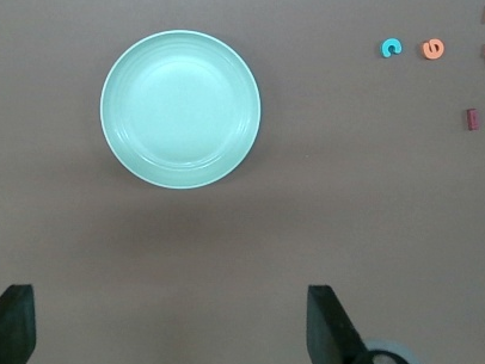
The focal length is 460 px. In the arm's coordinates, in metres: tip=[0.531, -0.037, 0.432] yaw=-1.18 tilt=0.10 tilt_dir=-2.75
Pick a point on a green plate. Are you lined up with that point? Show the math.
Green plate: at (179, 93)
Where the gripper would land: (192, 105)
Gap right in the image ≈ -0.016 m
Gap up in the image ≈ 0.015 m
Image right, in the arm's axes = (cos(yaw), sin(yaw)) = (cos(-1.18), sin(-1.18)) = (0.381, -0.925)
Image up, in the arm's axes = (-sin(yaw), cos(yaw)) = (0.925, 0.381)
Move = gap right * image right + gap up * image up = -0.016 * (0.381, -0.925) + 0.015 * (0.925, 0.381) = (0.008, 0.021) m
Target = tip + move = (0.531, -0.037) + (0.008, 0.021) = (0.539, -0.016) m
Length of the move = sqrt(0.008^2 + 0.021^2) = 0.022 m
Lined up (within 0.02 m)? 0.022 >= 0.02, so no
